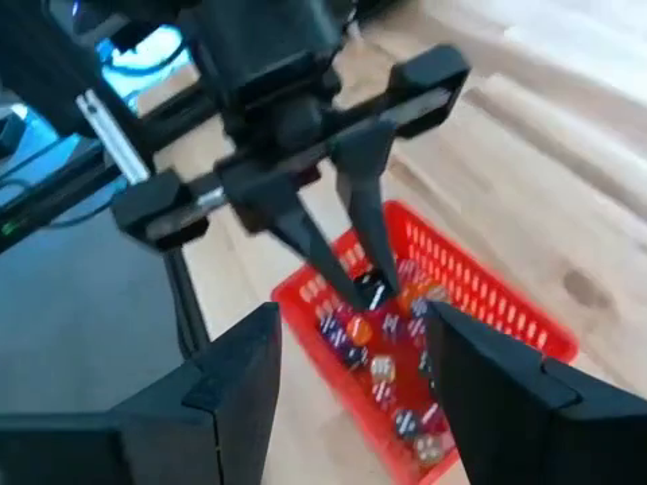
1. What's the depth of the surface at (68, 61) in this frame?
I'd say 0.470 metres.
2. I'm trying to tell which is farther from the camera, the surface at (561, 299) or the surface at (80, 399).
Farther: the surface at (80, 399)
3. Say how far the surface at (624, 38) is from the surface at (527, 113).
Around 0.119 metres.
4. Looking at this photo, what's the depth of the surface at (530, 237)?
Looks like 0.324 metres.
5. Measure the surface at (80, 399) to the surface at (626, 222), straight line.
It comes to 1.616 metres.
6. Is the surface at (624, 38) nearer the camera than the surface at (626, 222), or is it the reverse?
The surface at (626, 222) is the nearer one.
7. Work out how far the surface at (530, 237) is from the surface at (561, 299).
Around 0.053 metres, point to point.
